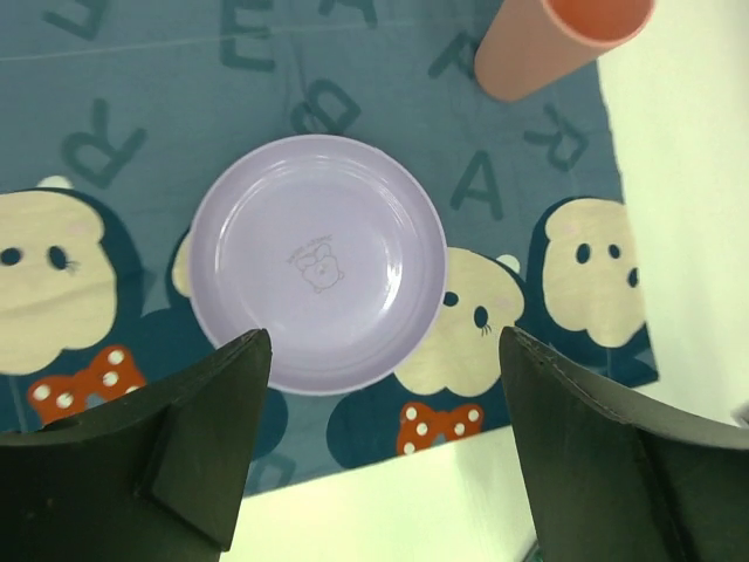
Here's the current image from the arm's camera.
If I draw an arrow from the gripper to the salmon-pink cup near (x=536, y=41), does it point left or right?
right
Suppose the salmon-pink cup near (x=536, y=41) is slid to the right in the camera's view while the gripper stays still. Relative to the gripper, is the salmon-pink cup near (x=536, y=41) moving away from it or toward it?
away from it
